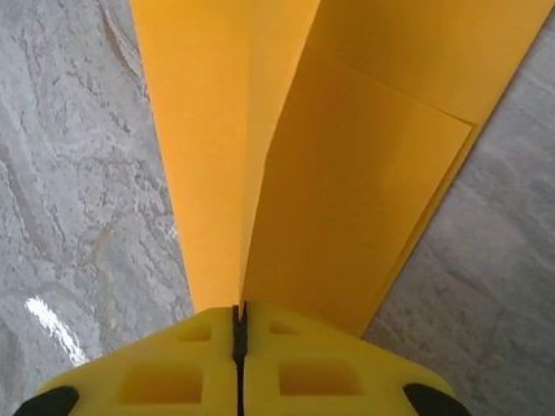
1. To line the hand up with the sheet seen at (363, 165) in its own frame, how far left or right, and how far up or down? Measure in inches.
Move the gripper 0.9 inches right and 1.0 inches up.
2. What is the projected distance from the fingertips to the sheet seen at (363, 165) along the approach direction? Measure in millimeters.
It's 15 millimeters.
